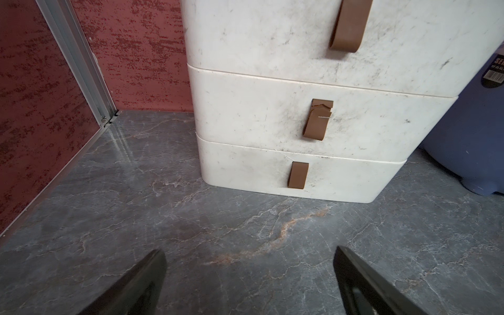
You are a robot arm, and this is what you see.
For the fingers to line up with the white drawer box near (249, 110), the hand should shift 0.1 cm left.
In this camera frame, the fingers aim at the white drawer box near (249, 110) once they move up.
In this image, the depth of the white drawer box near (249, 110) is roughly 18.4 cm.
